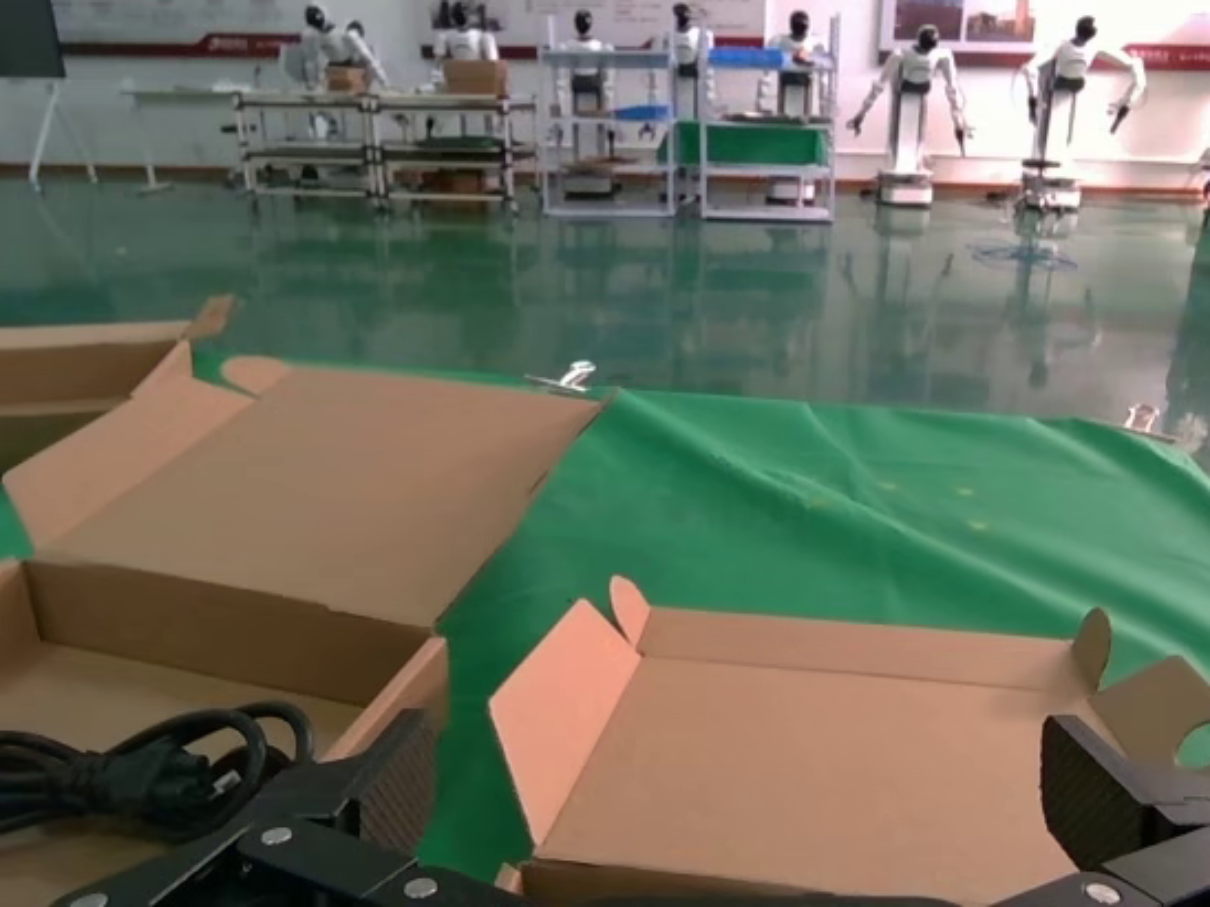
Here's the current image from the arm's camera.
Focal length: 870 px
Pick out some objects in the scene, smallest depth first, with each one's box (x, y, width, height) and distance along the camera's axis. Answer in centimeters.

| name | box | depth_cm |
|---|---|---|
| black power cable | [0, 702, 314, 141] | 33.8 |
| open brown cardboard box | [0, 344, 601, 563] | 46.3 |
| open brown cardboard box | [0, 296, 234, 176] | 77.6 |
| white humanoid robot | [1022, 15, 124, 197] | 453.7 |
| white humanoid robot | [846, 24, 126, 181] | 473.7 |
| green tablecloth | [658, 121, 170, 45] | 491.2 |
| white humanoid robot | [757, 11, 73, 192] | 495.8 |
| white humanoid robot | [647, 2, 68, 119] | 505.3 |
| white metal shelf rack | [696, 15, 145, 208] | 522.7 |
| open brown cardboard box | [444, 60, 66, 37] | 525.8 |
| white humanoid robot | [556, 9, 58, 190] | 530.1 |
| white humanoid robot | [300, 4, 89, 84] | 547.0 |

